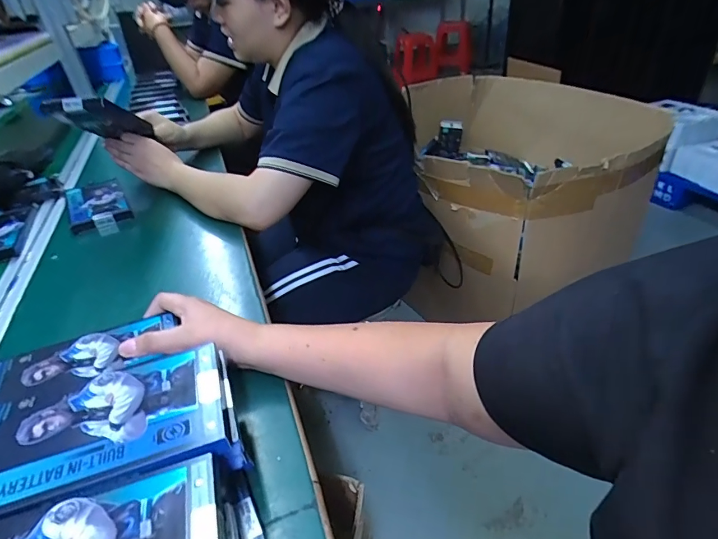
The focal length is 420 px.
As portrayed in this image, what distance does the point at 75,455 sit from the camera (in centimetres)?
26.7

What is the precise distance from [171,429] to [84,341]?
0.194 meters

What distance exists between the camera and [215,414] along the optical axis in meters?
0.289

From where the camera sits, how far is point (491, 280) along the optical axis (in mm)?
1125

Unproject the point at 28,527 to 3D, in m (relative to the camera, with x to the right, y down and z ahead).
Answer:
(-0.184, 0.143, 0.233)

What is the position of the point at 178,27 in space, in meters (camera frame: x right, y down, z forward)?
(-0.725, -0.970, 1.680)

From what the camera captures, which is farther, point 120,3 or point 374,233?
point 120,3

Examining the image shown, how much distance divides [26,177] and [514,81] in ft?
4.746

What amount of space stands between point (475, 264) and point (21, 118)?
1.523m

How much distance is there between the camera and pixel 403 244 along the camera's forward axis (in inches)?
36.24

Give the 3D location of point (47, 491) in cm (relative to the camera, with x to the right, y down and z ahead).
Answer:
(-18.5, 13.2, 24.9)

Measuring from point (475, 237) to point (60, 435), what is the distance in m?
0.946

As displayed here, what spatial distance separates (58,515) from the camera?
236mm

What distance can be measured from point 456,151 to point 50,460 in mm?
1750

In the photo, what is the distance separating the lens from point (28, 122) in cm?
139.0

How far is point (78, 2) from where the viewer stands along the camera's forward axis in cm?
155.2

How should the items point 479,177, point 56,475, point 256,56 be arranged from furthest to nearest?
point 479,177, point 256,56, point 56,475

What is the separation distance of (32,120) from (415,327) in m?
1.614

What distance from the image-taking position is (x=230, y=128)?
1.047m

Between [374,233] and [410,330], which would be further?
[374,233]

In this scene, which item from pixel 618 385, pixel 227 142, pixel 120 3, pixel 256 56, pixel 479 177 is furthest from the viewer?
pixel 120 3

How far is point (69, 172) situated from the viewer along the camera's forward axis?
957mm

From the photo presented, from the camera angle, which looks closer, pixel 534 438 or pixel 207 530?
pixel 207 530
